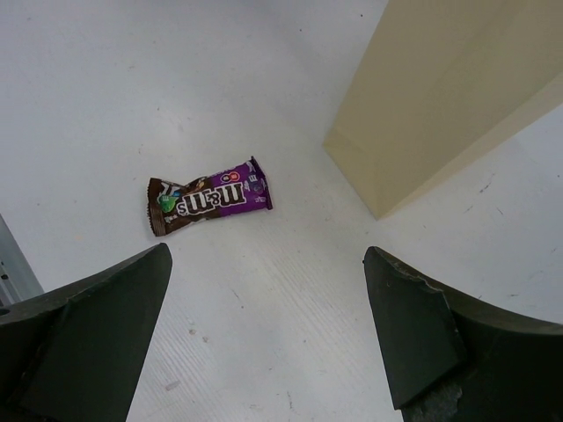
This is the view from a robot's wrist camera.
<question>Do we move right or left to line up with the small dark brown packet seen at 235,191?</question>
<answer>Confirmed: left.</answer>
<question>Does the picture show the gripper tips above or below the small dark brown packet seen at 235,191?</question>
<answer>In the picture, the gripper tips are below the small dark brown packet seen at 235,191.</answer>
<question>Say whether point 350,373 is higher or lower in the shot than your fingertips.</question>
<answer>In the shot, point 350,373 appears lower than the fingertips.</answer>
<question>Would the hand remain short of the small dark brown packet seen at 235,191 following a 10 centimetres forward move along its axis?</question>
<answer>yes</answer>
